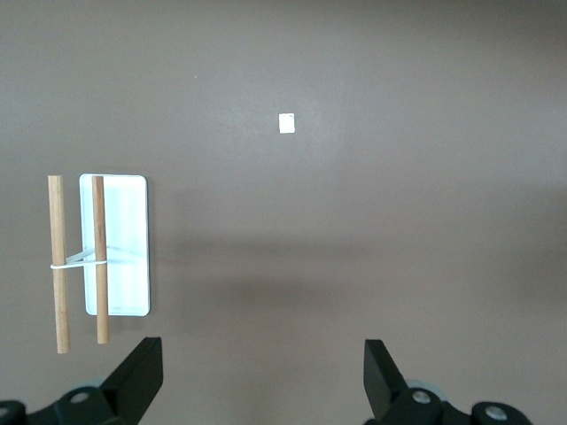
Distance from the claw tips to the small white tag at (288, 123) is estimated at 0.446 m.
